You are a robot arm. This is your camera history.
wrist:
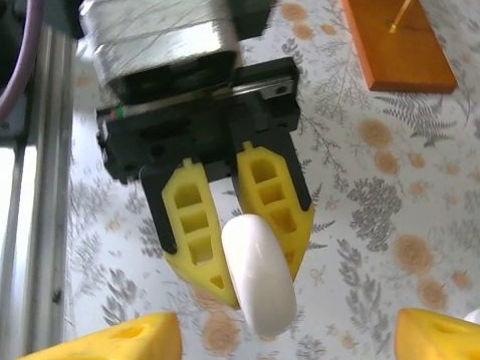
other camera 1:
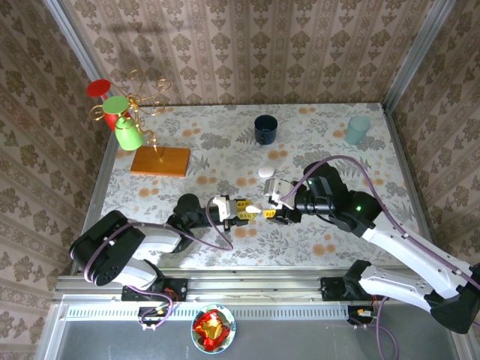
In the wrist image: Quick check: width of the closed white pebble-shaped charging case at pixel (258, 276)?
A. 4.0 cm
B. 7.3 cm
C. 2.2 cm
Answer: C
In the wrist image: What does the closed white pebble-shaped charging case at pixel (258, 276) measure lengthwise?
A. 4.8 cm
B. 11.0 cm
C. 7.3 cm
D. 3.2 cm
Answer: A
